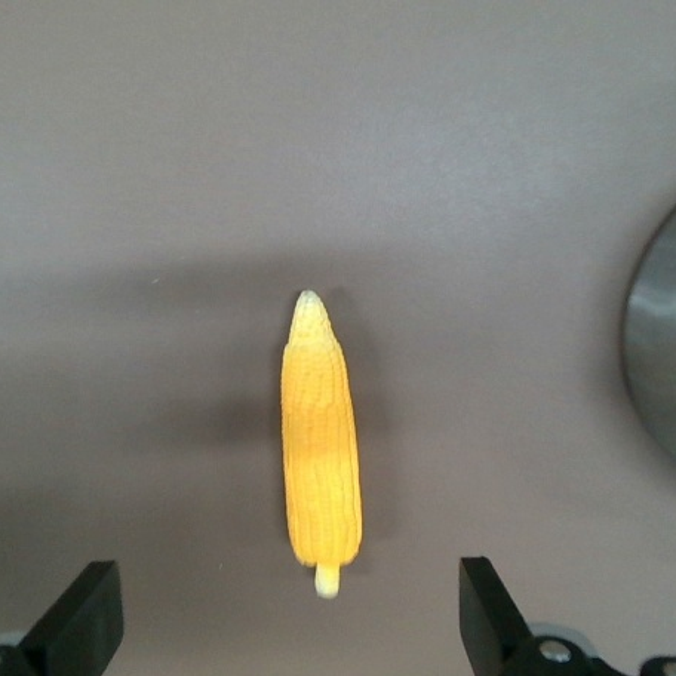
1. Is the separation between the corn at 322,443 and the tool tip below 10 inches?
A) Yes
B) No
A)
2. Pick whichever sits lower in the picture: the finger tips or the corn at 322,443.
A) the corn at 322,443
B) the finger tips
B)
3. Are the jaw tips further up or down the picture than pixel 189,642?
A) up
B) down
A)
